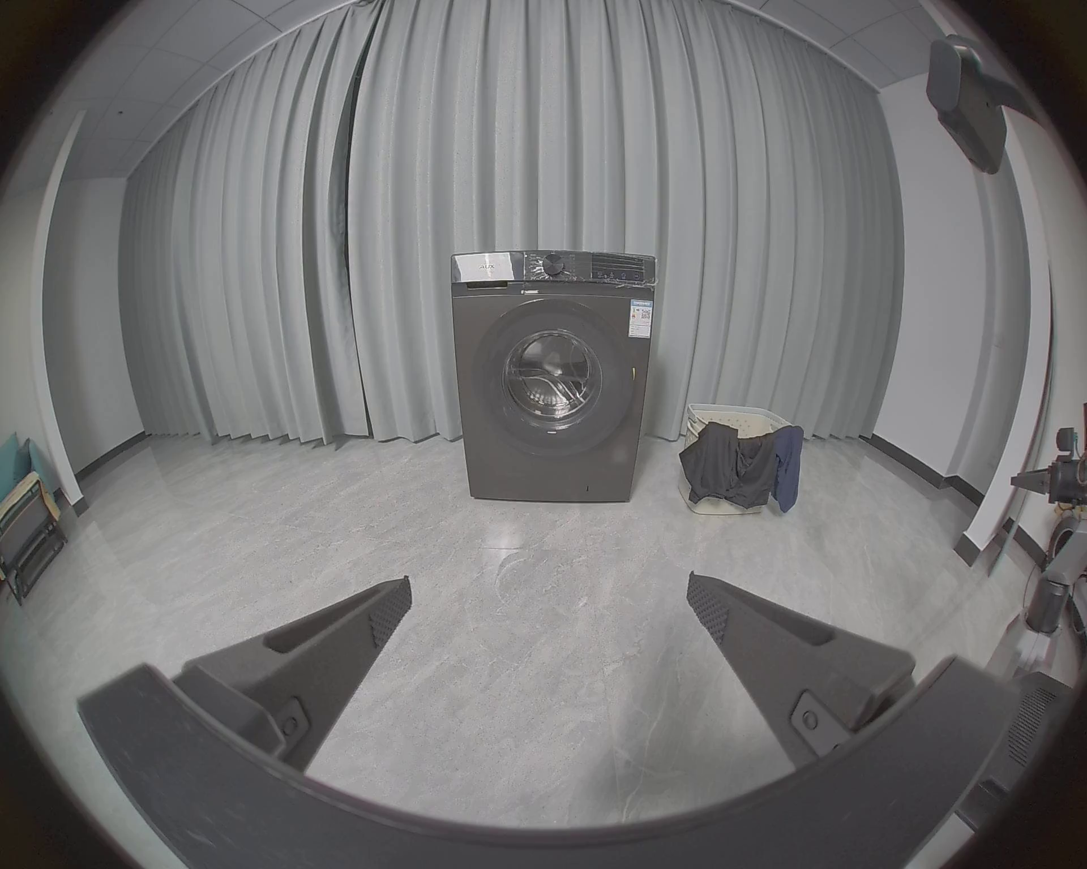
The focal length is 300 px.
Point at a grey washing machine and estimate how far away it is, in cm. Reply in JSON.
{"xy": [552, 330], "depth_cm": 81.3}
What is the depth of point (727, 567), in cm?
74.7
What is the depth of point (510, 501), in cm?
107.9
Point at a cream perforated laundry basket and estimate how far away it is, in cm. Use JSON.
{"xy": [749, 421], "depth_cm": 105.5}
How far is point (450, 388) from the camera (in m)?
1.446
